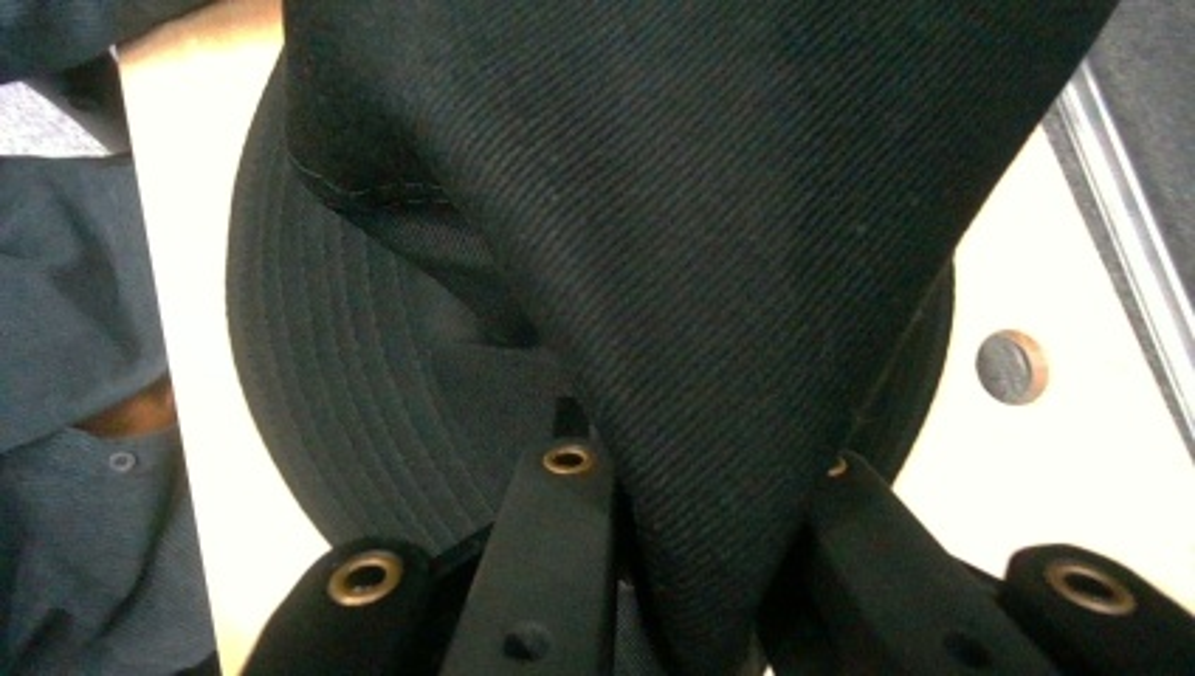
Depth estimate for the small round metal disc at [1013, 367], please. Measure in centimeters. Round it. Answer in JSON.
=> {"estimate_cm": 39}
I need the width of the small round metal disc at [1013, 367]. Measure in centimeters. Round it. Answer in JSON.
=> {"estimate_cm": 4}
